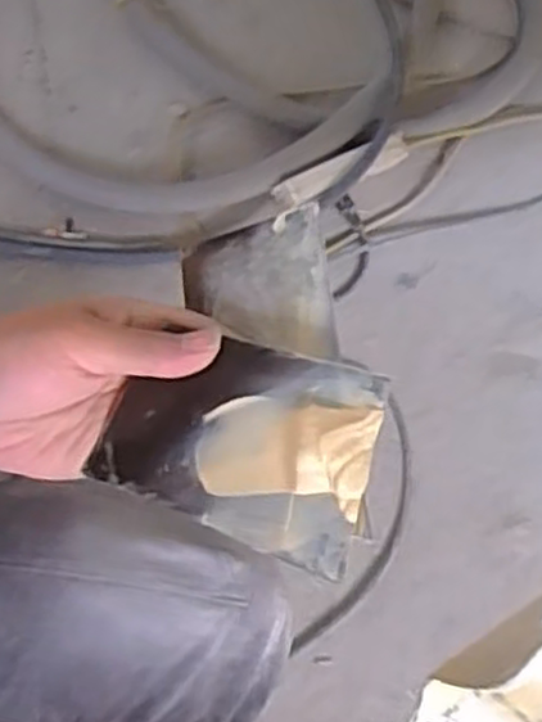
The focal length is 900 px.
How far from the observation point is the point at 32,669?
542mm

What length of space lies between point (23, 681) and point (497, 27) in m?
0.931

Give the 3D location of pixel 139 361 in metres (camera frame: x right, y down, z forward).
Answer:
(-0.055, 0.000, 0.376)

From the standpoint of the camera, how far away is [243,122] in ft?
3.356

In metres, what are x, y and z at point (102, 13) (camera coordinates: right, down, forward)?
(-0.202, -0.418, 1.019)

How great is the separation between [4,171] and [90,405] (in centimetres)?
63.3

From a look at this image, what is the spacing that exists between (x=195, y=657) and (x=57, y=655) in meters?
0.093

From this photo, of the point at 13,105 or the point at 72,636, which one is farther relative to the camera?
the point at 13,105

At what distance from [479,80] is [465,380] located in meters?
0.382

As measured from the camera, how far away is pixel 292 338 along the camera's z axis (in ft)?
1.264

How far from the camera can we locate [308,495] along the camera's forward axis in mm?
348

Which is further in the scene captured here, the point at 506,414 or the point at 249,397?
the point at 506,414

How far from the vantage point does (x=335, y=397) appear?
13.83 inches

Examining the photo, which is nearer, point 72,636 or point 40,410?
point 40,410

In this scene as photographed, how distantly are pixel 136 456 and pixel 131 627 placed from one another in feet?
0.743

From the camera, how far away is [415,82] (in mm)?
1070

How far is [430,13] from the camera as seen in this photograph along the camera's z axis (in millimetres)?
1098

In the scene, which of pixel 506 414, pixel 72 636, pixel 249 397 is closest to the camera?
pixel 249 397

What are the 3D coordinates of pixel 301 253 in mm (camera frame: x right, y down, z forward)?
(13, -47, 387)

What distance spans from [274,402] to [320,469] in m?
0.035

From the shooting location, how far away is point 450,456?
0.920 m

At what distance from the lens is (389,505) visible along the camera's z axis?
0.870 meters

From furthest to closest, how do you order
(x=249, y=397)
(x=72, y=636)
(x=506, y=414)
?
(x=506, y=414)
(x=72, y=636)
(x=249, y=397)
